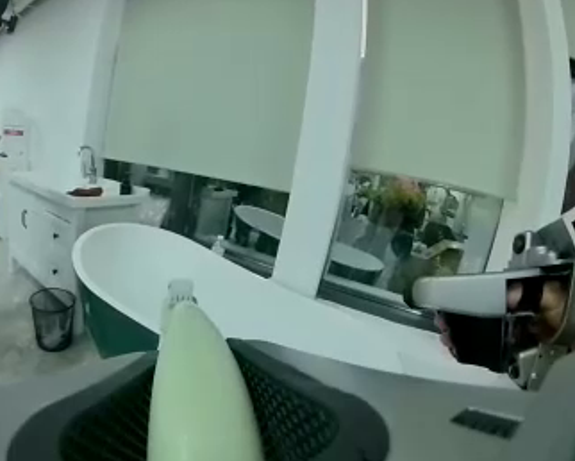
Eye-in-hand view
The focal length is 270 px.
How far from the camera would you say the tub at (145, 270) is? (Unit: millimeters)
1167
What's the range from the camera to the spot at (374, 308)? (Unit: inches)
55.8
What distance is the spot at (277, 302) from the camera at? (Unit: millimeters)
1210
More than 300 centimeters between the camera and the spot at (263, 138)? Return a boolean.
false
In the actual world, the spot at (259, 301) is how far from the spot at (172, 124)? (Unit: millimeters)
1163
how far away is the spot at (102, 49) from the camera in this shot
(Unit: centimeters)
143.7
